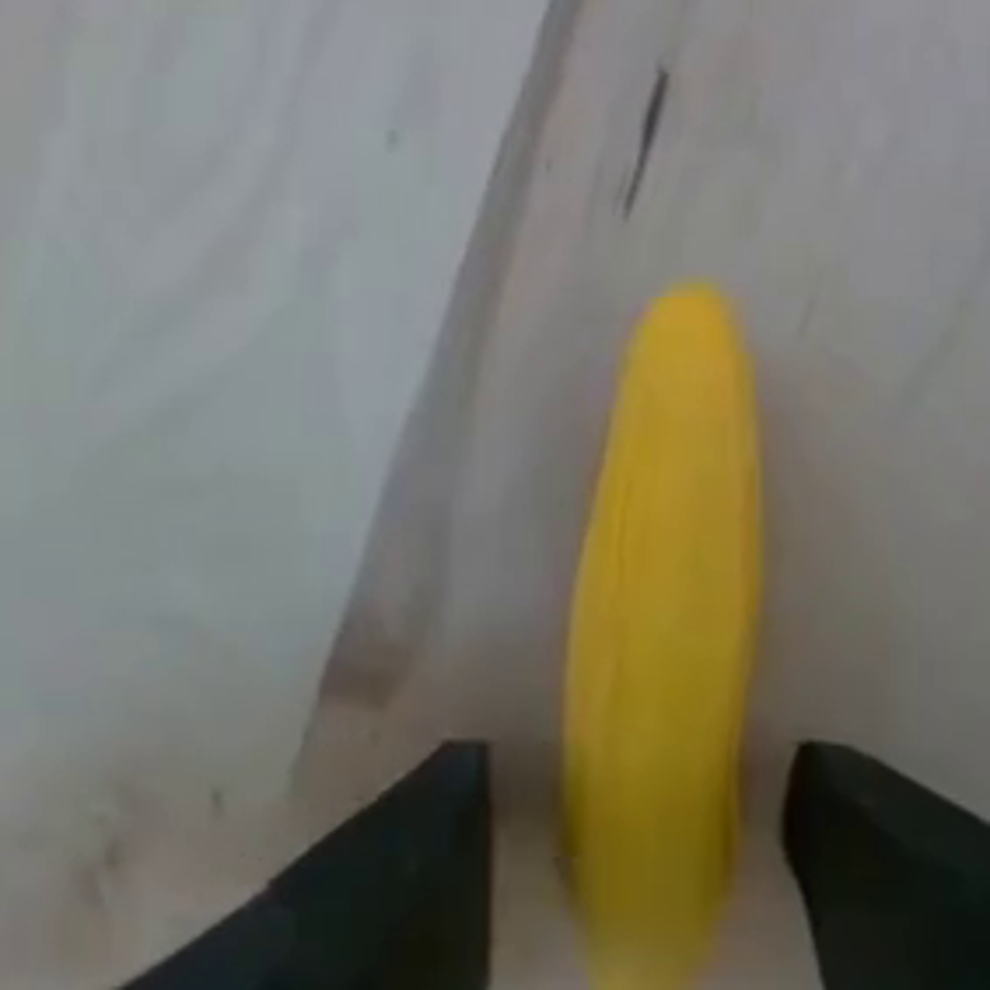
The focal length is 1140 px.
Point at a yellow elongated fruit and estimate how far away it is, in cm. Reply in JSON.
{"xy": [666, 561], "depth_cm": 9.6}
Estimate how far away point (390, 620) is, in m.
0.108
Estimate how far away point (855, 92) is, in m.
0.100
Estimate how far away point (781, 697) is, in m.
0.105
